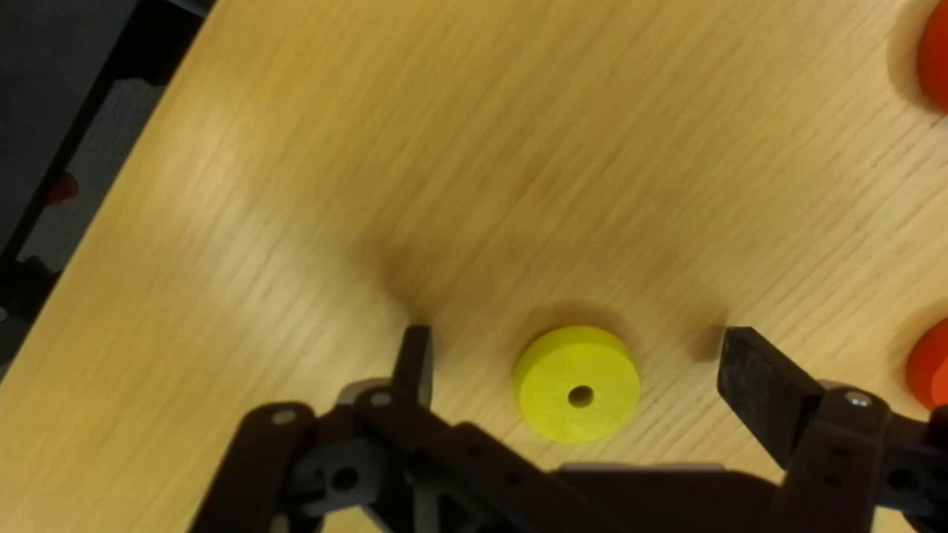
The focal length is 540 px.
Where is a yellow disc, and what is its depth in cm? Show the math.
Position in the image: (574, 371)
Endpoints: (518, 399), (634, 369)
Span in the image = √((634 − 518)² + (399 − 369)²) = 120 px
Real span ≈ 3.4 cm
Distance = focal length × real span / span in the image = 540 × 3.4 / 120 = 15.3 cm
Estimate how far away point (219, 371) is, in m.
0.160
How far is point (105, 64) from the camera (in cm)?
21.5
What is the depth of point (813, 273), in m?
0.156
